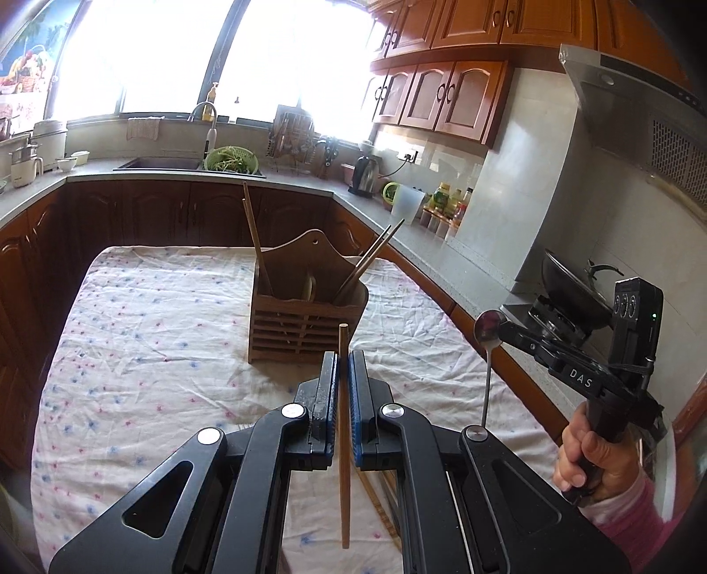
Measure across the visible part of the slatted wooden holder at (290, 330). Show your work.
True size ≈ 18.8 cm
Edge pixels: (306, 362), (312, 229)
Size in the image = √((312 - 306)² + (362 - 229)²) = 133 px
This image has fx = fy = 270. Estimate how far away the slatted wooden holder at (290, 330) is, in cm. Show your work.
Distance = focal length × true size / size in the image = 270 × 18.8 / 133 = 38.2 cm
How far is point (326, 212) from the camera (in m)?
1.400
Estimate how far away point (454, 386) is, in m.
0.432
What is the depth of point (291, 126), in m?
1.398
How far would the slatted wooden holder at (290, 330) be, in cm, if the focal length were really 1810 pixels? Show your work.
Distance = focal length × true size / size in the image = 1810 × 18.8 / 133 = 255.8 cm
